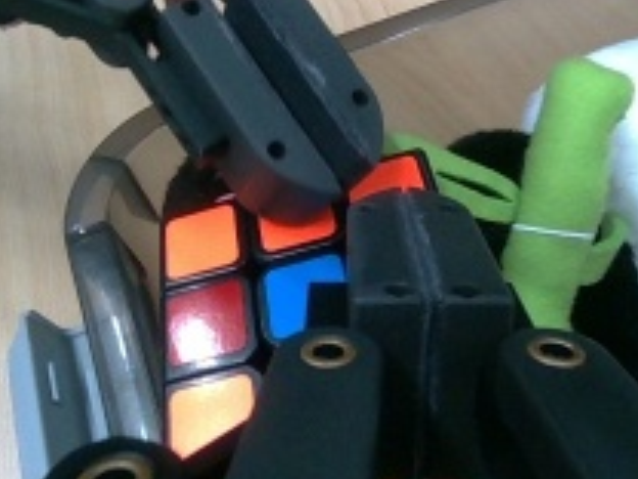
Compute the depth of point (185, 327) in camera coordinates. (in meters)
Roughly 0.098 m.
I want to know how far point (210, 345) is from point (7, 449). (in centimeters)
Roughly 20.4 cm.
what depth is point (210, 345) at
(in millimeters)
Roughly 96 mm.
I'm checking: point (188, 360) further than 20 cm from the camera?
No.
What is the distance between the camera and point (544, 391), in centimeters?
Roughly 6.2 cm.
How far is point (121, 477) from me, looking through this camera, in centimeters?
Roughly 5.7 cm.
